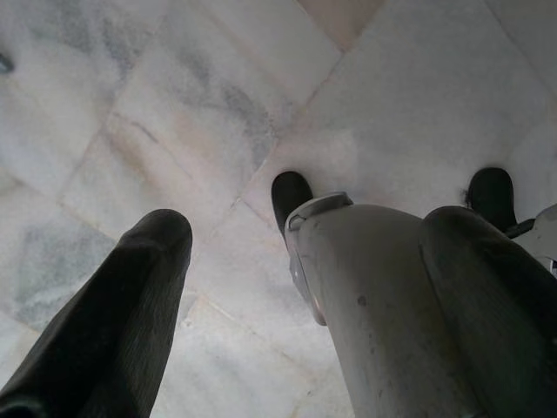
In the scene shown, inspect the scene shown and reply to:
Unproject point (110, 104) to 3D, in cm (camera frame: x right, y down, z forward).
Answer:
(-28.3, -16.7, 58.2)

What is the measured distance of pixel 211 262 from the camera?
1.993 feet

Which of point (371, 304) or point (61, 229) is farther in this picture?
point (61, 229)

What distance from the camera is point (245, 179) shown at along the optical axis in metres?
0.587

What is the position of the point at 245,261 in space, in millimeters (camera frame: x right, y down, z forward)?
(-61, 93, 604)

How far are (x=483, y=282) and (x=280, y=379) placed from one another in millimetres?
626

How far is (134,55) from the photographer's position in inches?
22.44

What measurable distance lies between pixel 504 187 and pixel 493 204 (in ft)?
0.105

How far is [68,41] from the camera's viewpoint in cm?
57.3

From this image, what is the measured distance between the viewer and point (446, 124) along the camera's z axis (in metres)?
0.564

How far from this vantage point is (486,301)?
0.072m

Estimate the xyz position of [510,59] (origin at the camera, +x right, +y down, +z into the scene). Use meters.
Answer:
(0.353, -0.227, 0.547)

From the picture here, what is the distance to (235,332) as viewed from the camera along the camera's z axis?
0.621m

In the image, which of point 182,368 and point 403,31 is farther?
point 182,368

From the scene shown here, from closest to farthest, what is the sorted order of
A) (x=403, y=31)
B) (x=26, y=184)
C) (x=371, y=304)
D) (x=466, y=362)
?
(x=466, y=362) → (x=371, y=304) → (x=403, y=31) → (x=26, y=184)

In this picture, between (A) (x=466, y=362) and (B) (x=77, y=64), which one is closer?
(A) (x=466, y=362)

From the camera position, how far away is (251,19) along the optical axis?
1.826ft

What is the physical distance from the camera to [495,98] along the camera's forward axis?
555 millimetres

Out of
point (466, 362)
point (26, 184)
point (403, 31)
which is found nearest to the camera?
point (466, 362)

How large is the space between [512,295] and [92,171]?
0.648m

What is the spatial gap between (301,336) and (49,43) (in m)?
0.642

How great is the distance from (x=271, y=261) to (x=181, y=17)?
41.9 centimetres

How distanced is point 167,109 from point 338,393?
567 millimetres
